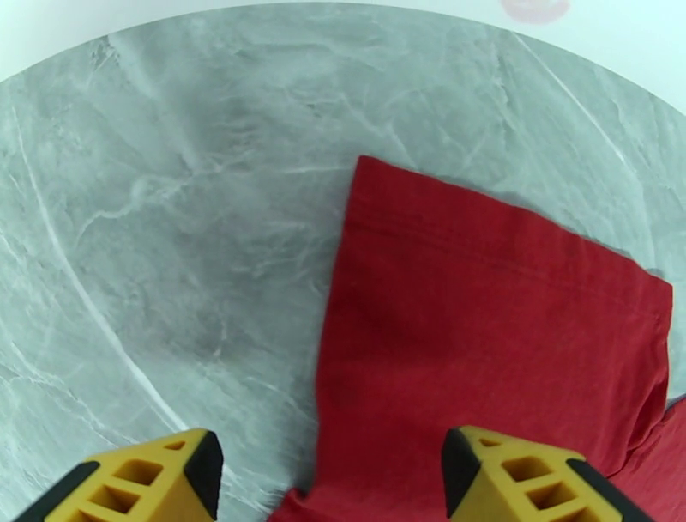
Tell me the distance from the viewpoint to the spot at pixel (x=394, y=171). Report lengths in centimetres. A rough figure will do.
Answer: 13 centimetres
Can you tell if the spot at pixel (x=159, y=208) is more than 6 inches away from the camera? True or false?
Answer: false
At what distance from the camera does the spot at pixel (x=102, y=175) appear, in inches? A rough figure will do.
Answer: 5 inches
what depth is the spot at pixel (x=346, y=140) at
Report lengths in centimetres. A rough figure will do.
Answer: 13 centimetres
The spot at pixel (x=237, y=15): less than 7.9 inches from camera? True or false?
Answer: true
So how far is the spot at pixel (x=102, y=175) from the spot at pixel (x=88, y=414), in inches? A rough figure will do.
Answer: 4 inches
